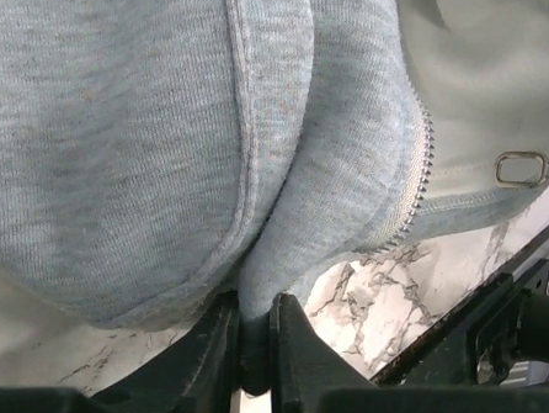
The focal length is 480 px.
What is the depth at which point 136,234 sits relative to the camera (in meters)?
0.121

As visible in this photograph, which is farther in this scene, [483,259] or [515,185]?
[483,259]

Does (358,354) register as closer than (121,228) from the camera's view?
No

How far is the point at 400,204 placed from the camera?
5.35 inches

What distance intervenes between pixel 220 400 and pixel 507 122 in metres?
0.201

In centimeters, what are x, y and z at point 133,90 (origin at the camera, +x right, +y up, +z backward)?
(-3.4, 2.8, -12.0)

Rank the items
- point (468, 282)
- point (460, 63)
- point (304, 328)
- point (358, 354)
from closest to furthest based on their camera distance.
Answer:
point (304, 328) → point (460, 63) → point (358, 354) → point (468, 282)

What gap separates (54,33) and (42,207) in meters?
0.044

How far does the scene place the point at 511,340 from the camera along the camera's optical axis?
0.427m

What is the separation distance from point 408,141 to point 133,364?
124 mm

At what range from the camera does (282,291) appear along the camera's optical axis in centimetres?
13.1

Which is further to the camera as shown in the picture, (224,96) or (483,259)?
(483,259)

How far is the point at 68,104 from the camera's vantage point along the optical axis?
0.126 metres

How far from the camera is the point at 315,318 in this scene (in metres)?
0.247

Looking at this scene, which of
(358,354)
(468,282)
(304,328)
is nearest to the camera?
(304,328)

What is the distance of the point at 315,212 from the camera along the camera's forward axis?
0.122 m

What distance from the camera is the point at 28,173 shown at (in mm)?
124

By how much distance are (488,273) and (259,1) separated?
366 millimetres

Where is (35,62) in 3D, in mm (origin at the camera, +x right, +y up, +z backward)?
(-61, 36, -125)

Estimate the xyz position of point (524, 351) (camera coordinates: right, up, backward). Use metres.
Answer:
(0.231, -0.134, -0.431)

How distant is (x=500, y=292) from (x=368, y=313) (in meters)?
0.206

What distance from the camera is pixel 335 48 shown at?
0.401ft
